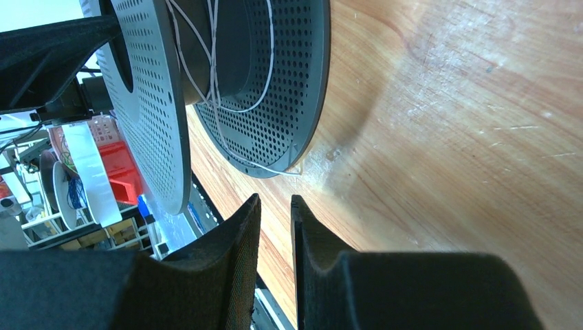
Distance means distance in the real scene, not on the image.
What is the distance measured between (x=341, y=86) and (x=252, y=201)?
6.3cm

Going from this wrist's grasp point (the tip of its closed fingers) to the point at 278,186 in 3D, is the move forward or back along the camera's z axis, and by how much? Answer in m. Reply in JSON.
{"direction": "forward", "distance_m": 0.053}

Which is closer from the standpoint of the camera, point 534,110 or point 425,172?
point 534,110

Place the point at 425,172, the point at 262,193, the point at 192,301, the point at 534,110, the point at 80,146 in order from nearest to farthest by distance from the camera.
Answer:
the point at 192,301 → the point at 534,110 → the point at 425,172 → the point at 262,193 → the point at 80,146

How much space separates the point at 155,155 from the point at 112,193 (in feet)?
2.647

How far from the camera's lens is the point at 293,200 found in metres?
0.138

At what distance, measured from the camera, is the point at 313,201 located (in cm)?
17.3

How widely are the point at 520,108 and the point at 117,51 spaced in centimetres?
19.7

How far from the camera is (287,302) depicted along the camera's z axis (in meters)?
0.255

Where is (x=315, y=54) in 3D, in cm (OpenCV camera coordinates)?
(1.2, -4.8, 13.0)

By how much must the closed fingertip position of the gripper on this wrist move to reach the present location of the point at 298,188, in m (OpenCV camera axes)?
(0.011, -0.004, 0.033)

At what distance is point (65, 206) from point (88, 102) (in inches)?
18.53

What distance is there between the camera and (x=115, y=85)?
19.2 cm

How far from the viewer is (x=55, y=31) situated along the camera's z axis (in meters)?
0.143

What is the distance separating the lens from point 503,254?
0.095 meters

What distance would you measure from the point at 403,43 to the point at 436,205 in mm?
59

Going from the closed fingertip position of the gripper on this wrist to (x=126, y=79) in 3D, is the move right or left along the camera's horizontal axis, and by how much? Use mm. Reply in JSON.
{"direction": "left", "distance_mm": 90}

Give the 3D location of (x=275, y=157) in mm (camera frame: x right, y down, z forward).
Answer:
(-8, -4, 186)

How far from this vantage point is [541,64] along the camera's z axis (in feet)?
0.238

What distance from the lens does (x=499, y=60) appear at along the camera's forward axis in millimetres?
79

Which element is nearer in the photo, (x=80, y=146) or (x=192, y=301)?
(x=192, y=301)

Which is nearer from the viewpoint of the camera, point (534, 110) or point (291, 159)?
point (534, 110)

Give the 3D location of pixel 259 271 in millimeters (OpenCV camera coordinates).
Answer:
(-28, 105, 286)

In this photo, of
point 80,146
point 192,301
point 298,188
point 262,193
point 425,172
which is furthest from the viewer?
point 80,146

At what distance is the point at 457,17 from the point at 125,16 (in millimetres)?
122

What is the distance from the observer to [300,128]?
15.6 cm

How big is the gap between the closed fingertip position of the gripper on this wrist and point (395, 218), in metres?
0.057
